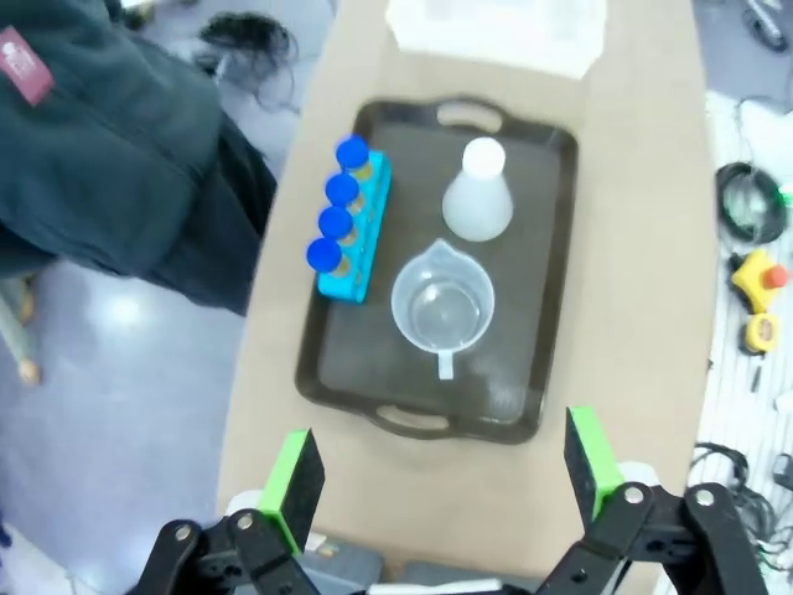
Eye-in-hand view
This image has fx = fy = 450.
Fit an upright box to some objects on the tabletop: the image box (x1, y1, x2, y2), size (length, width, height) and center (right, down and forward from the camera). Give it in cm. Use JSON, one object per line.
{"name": "white plastic container", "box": [442, 136, 513, 242], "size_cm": [6.9, 6.5, 14.9], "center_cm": [8.9, -10.2, 46.8]}

